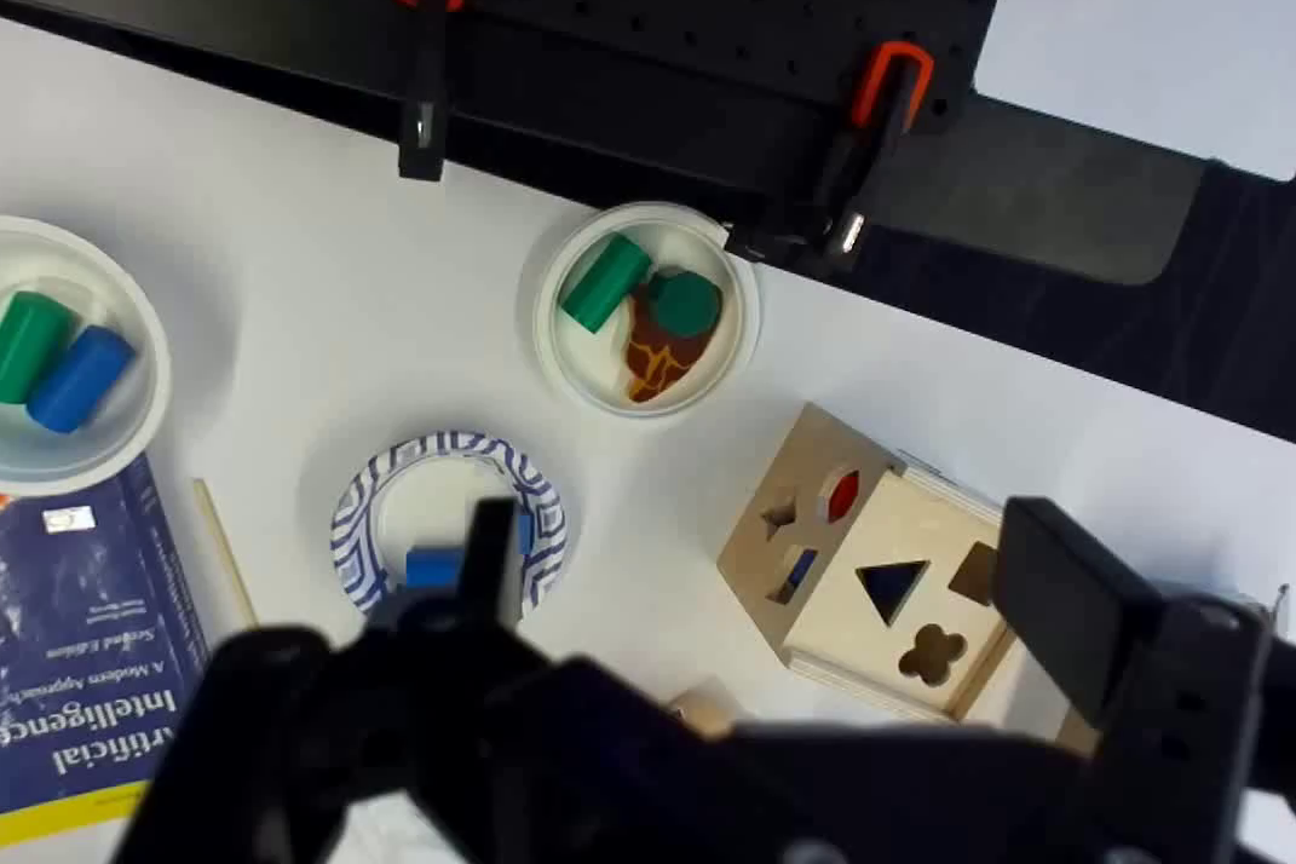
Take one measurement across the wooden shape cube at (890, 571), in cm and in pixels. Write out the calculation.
Physical size ≈ 14.3 cm
Endpoints: (831, 684), (941, 476)
Size in pixels = √((941 - 831)² + (684 - 476)²) = 235 px
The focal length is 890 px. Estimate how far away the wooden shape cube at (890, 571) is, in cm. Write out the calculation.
Distance = focal length · physical size / size in pixels = 890 · 14.3 / 235 = 54.2 cm
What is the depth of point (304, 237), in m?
0.549
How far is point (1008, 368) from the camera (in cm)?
65.7
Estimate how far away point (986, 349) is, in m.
0.650
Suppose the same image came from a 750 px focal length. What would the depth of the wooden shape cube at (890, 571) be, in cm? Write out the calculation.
Distance = focal length · physical size / size in pixels = 750 · 14.3 / 235 = 45.6 cm
